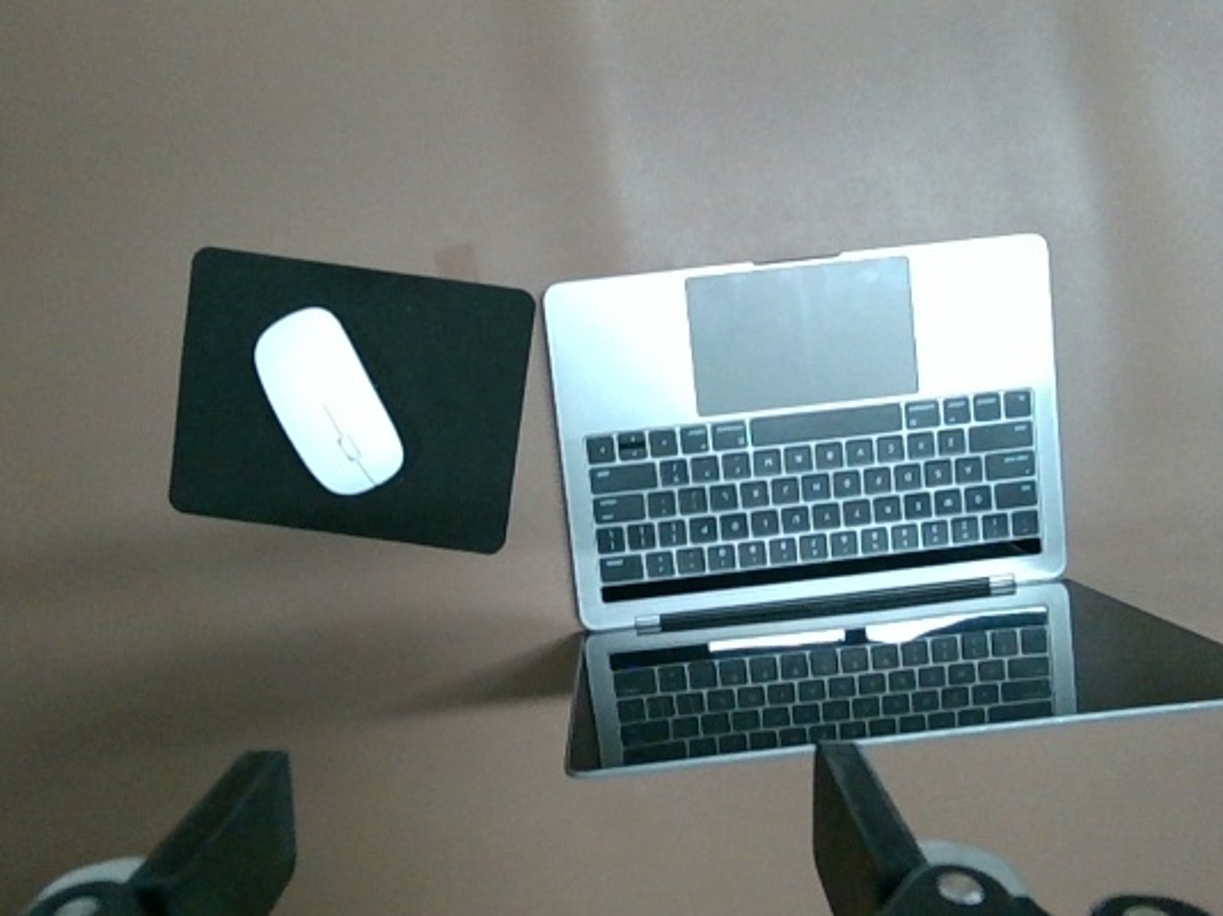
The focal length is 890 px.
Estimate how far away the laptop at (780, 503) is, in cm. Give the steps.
Real size ≈ 30.2 cm
Opposite edges: (569, 526), (1058, 474)
Size in pixels = √((1058 - 569)² + (526 - 474)²) = 492 px
Distance = focal length × real size / size in pixels = 890 × 30.2 / 492 = 54.6 cm
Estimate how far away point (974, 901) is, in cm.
10.1
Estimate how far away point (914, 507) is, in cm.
54.2
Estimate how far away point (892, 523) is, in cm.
54.2
